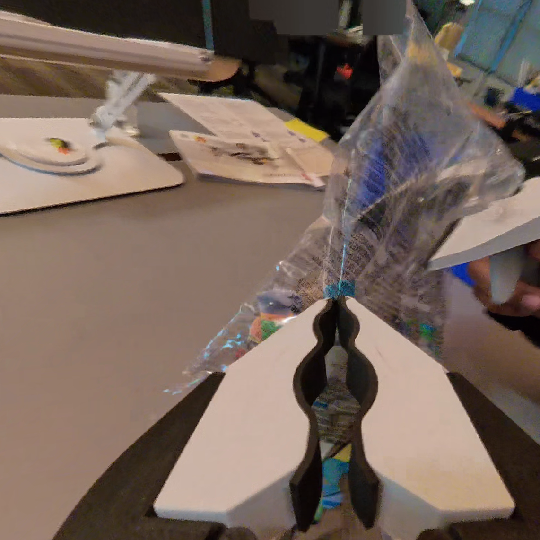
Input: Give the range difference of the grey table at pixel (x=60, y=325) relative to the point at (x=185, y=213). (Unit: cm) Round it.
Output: -17 cm.
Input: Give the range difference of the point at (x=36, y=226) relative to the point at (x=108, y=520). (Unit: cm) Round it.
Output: 32 cm.
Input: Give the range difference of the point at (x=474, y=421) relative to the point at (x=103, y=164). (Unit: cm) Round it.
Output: -43 cm.
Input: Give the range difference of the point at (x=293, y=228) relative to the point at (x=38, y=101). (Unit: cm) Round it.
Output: -8 cm.
